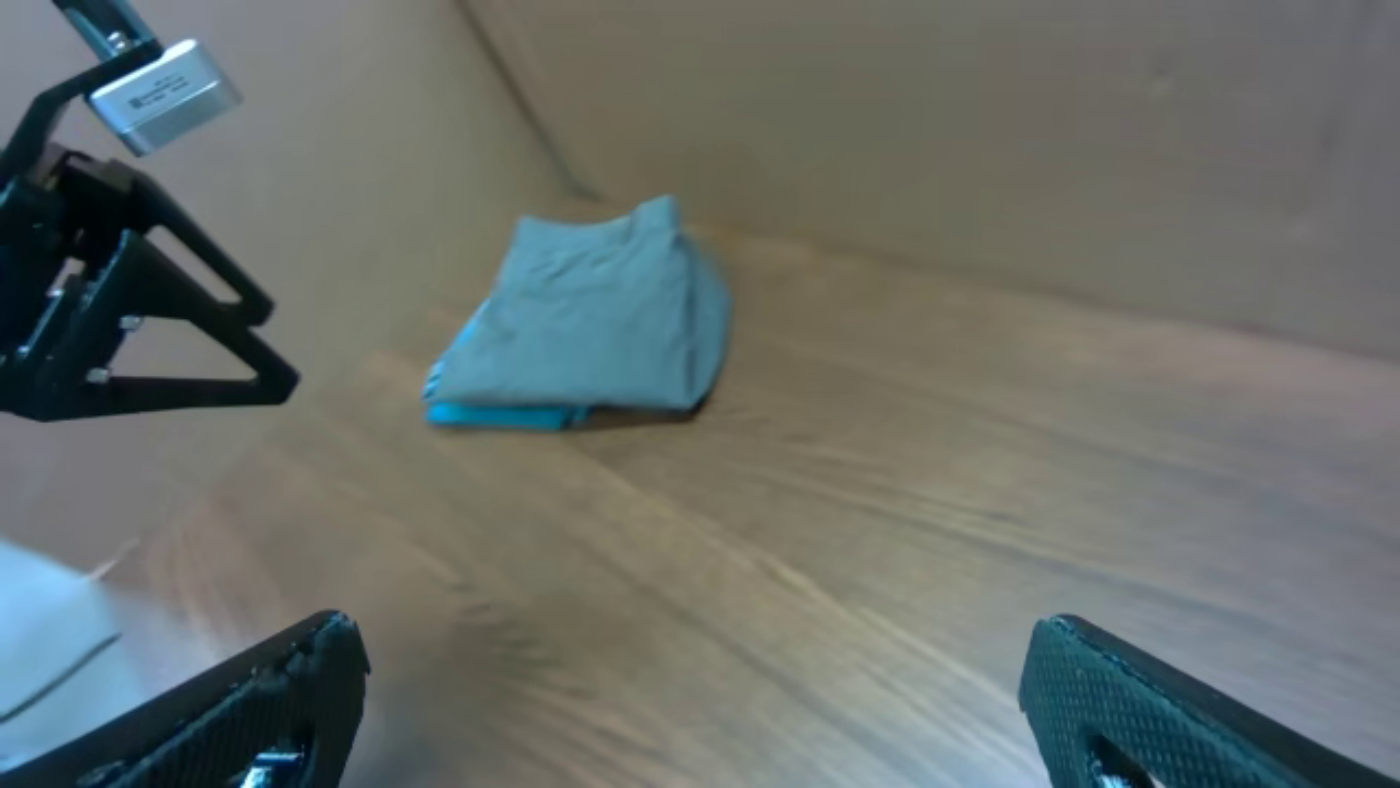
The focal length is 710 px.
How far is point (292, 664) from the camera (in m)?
0.078
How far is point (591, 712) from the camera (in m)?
0.528
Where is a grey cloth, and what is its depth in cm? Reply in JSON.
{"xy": [600, 327], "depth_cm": 73.0}
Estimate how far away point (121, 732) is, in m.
0.061
